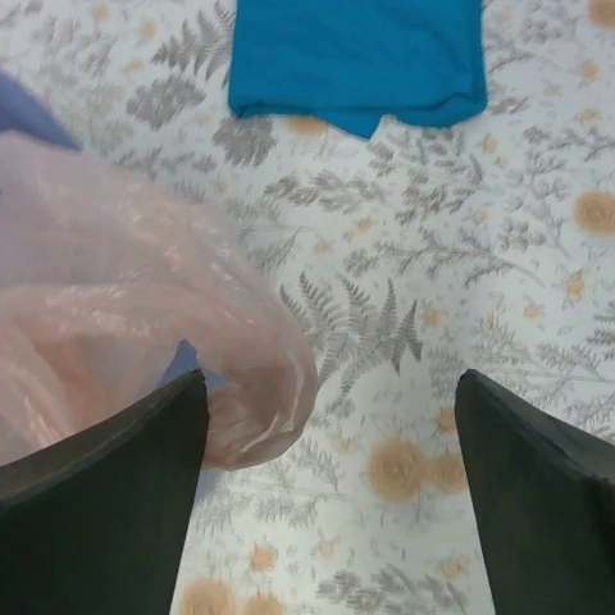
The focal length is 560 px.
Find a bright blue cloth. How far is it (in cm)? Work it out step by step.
Location: (341, 60)
Opposite edges: (231, 69), (483, 69)
Span in the image = 483 - 231 = 252 px
True span ≈ 22.5 cm
Depth = focal length * true span / span in the image = 560 * 22.5 / 252 = 50.0 cm
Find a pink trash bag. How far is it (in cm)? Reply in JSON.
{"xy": [95, 269], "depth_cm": 15.0}
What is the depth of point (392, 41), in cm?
49.3
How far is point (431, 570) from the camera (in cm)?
39.5
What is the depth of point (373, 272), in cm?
45.6
